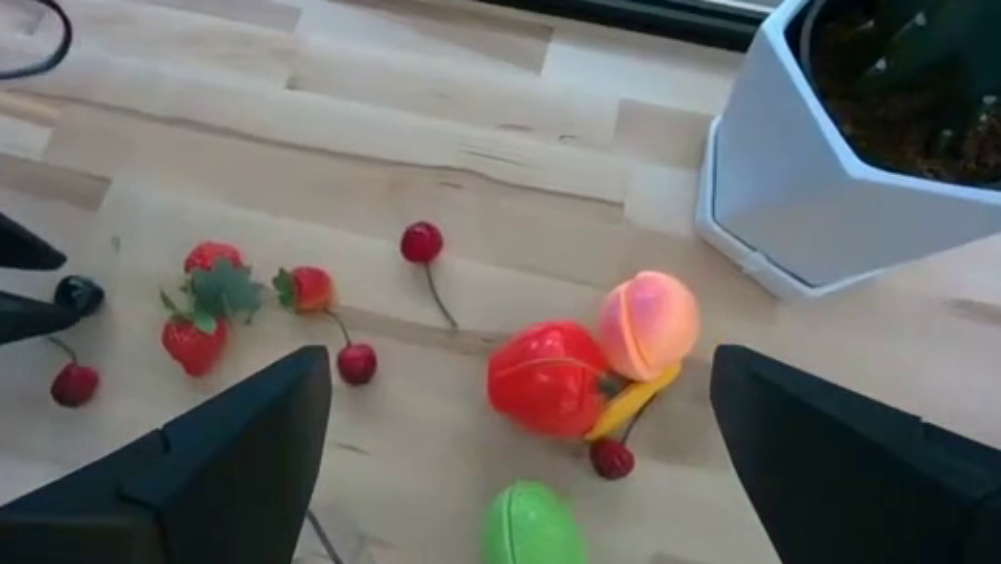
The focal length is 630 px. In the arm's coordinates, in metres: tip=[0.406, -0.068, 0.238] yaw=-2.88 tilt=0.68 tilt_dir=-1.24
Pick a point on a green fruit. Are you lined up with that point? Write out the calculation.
Green fruit: pixel (535, 549)
Where the gripper would land, going straight down: (524, 438)
Error right in the image ≈ 0.004 m
Error up in the image ≈ -0.051 m
Image right, in the arm's axes = (cos(yaw), sin(yaw)) = (cos(-2.88), sin(-2.88)) = (-0.966, -0.259)
Image up, in the arm's axes = (-sin(yaw), cos(yaw)) = (0.259, -0.966)
Move = error right * image right + error up * image up = 0.004 * (-0.966, -0.259) + (-0.051) * (0.259, -0.966) = (-0.017, 0.048) m
Goal = tip + move = (0.406, -0.068) + (-0.017, 0.048) = (0.389, -0.020) m
Length of the move = sqrt((-0.017)^2 + 0.048^2) = 0.051 m
Lined up (within 0.02 m)? 0.051 >= 0.02, so no
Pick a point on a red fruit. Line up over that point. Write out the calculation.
Red fruit: pixel (545, 380)
Where the gripper would land, going straight down: (524, 438)
Error right in the image ≈ 0.010 m
Error up in the image ≈ 0.025 m
Image right, in the arm's axes = (cos(yaw), sin(yaw)) = (cos(-2.88), sin(-2.88)) = (-0.966, -0.259)
Image up, in the arm's axes = (-sin(yaw), cos(yaw)) = (0.259, -0.966)
Move = error right * image right + error up * image up = 0.010 * (-0.966, -0.259) + 0.025 * (0.259, -0.966) = (-0.003, -0.027) m
Goal = tip + move = (0.406, -0.068) + (-0.003, -0.027) = (0.403, -0.095) m
Length of the move = sqrt((-0.003)^2 + (-0.027)^2) = 0.027 m
Already lined up (within 0.02 m)? 0.027 >= 0.02, so no
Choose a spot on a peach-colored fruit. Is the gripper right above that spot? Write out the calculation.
Peach-colored fruit: pixel (647, 324)
Where the gripper would land, going straight down: (524, 438)
Error right in the image ≈ 0.063 m
Error up in the image ≈ 0.054 m
Image right, in the arm's axes = (cos(yaw), sin(yaw)) = (cos(-2.88), sin(-2.88)) = (-0.966, -0.259)
Image up, in the arm's axes = (-sin(yaw), cos(yaw)) = (0.259, -0.966)
Move = error right * image right + error up * image up = 0.063 * (-0.966, -0.259) + 0.054 * (0.259, -0.966) = (-0.047, -0.068) m
Goal = tip + move = (0.406, -0.068) + (-0.047, -0.068) = (0.359, -0.136) m
Length of the move = sqrt((-0.047)^2 + (-0.068)^2) = 0.083 m
Lined up (within 0.02 m)? 0.083 >= 0.02, so no
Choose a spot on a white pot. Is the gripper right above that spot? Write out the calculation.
White pot: pixel (792, 173)
Where the gripper would land, going straight down: (524, 438)
Error right in the image ≈ 0.117 m
Error up in the image ≈ 0.106 m
Image right, in the arm's axes = (cos(yaw), sin(yaw)) = (cos(-2.88), sin(-2.88)) = (-0.966, -0.259)
Image up, in the arm's axes = (-sin(yaw), cos(yaw)) = (0.259, -0.966)
Move = error right * image right + error up * image up = 0.117 * (-0.966, -0.259) + 0.106 * (0.259, -0.966) = (-0.086, -0.133) m
Goal = tip + move = (0.406, -0.068) + (-0.086, -0.133) = (0.320, -0.201) m
Length of the move = sqrt((-0.086)^2 + (-0.133)^2) = 0.158 m
Lined up (within 0.02 m)? 0.158 >= 0.02, so no
